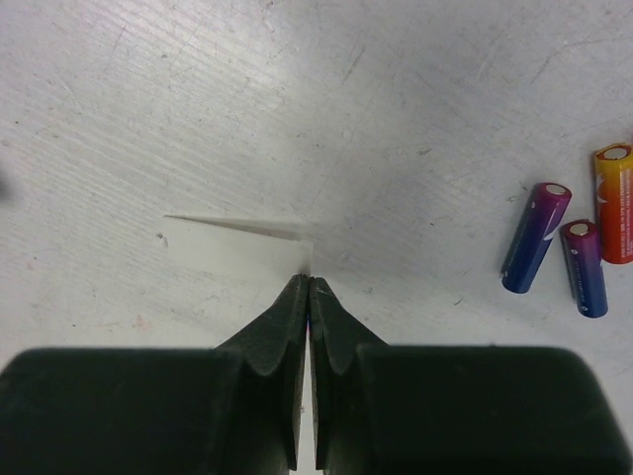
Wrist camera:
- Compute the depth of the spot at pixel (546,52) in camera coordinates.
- Around 10.7 cm
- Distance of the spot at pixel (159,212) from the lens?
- Around 15.0 cm
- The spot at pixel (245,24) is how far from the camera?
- Around 10.9 cm
